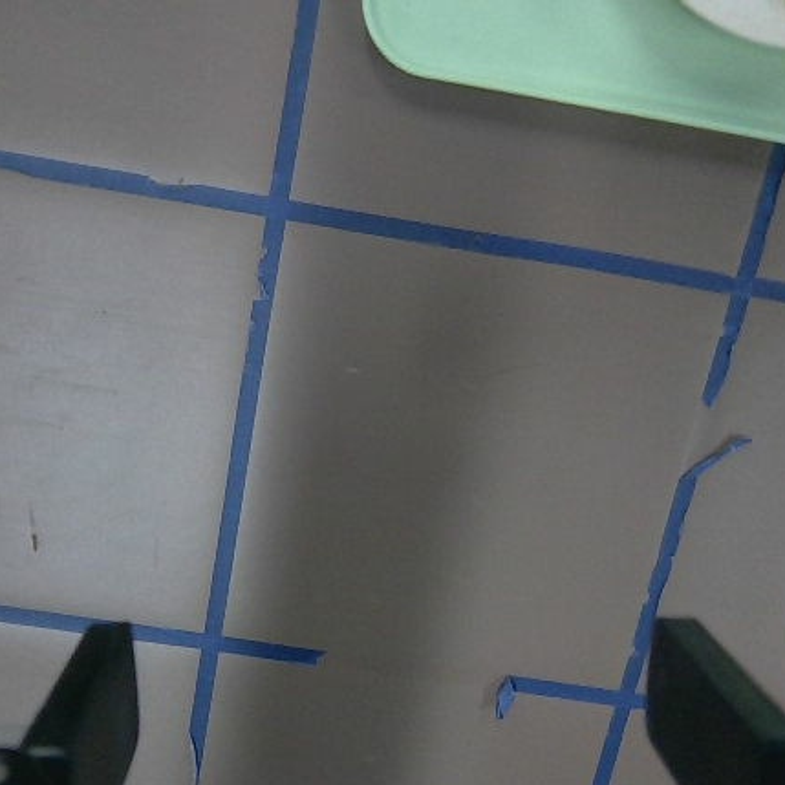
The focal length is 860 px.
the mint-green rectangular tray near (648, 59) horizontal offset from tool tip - Right: 131 mm.
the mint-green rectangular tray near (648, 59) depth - 398 mm.
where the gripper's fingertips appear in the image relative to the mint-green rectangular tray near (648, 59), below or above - Below.
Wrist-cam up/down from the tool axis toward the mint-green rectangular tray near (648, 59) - Up.
